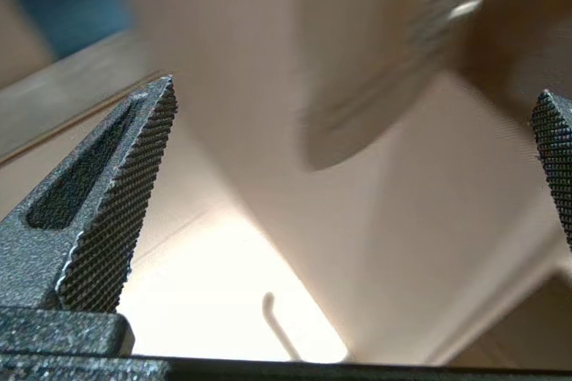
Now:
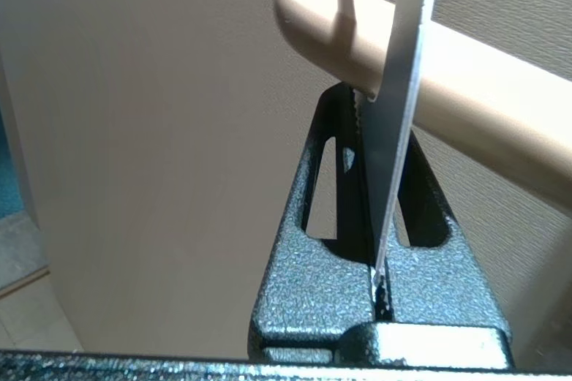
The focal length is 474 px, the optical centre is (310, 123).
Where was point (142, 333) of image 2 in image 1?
[228, 100]
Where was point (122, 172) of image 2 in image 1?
out of view
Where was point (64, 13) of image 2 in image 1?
out of view
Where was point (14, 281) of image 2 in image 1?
[134, 83]
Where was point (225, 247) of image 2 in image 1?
out of view
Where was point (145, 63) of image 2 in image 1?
out of view
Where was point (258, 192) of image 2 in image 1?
out of view
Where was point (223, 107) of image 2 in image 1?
out of view
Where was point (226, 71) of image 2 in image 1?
out of view
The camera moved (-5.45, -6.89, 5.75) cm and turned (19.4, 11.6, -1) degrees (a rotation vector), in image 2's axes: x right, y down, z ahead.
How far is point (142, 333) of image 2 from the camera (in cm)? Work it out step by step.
In image 1: (228, 100)
Lens distortion: small
Without the rotation = (228, 100) rotated by (-19.4, -11.6, 1) degrees = (116, 266)
Parallax in y = 266 - 333 = -67 px
Pixels from centre = 266 - 123 = 143 px
Depth = (focal length * move down - pixels from centre * move ahead) / parallax = (474 * (-6.89) - 143 * 5.75) / (-67) = (-3265.86 - 822.25) / (-67) = -4088.11 / (-67) = 61.0 cm
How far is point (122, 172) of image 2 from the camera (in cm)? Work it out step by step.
In image 1: out of view, so can't triangulate
Depth ~ 47.7 cm
